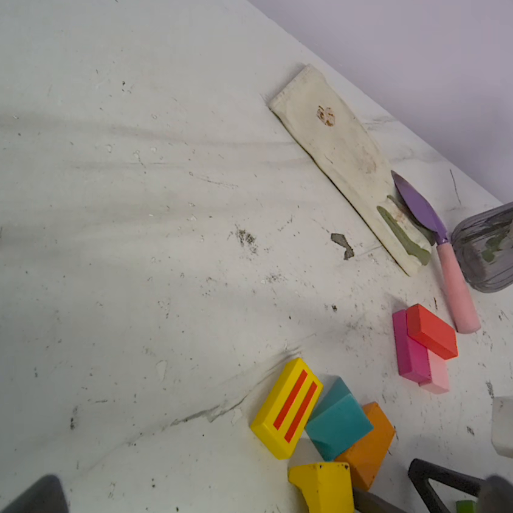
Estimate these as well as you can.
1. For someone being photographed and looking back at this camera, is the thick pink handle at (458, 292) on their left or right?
left
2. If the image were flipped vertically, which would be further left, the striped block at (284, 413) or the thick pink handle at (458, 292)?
the striped block
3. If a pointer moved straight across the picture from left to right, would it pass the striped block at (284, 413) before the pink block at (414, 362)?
yes
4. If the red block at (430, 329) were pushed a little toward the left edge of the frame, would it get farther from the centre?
no
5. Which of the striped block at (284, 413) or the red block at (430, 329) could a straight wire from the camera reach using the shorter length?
the striped block
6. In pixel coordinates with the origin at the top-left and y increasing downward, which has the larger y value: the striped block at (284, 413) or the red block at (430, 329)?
the striped block
